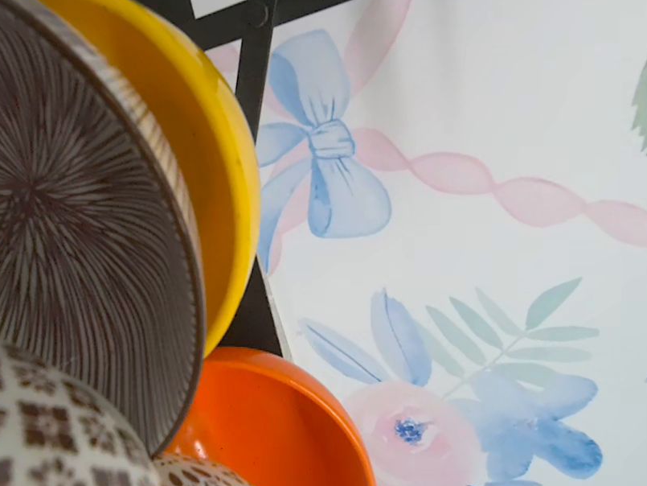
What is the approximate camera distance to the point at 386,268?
1.425 ft

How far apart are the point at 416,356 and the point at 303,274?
0.11 m

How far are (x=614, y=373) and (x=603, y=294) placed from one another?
6.4cm

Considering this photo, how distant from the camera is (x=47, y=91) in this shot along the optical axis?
0.08 m

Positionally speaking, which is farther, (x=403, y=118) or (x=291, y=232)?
(x=291, y=232)

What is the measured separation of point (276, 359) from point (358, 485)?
5.6 centimetres

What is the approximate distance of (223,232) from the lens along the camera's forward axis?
13.2 cm

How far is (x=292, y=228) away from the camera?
43.1 centimetres

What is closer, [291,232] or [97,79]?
[97,79]

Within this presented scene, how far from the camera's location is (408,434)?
19.70 inches

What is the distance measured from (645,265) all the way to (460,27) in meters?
0.19

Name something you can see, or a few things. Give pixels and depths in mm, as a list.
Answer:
- orange bowl (291, 446): 222 mm
- yellow bowl (214, 121): 125 mm

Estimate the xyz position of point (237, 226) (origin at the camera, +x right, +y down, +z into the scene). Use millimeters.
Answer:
(-22, -4, 132)

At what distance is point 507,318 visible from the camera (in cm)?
43.7

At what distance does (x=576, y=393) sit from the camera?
1.495 feet

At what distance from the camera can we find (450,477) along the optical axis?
0.51m

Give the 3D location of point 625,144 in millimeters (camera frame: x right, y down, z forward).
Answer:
(171, -54, 377)

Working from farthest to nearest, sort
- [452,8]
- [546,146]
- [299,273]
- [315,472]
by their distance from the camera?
[299,273] → [546,146] → [452,8] → [315,472]
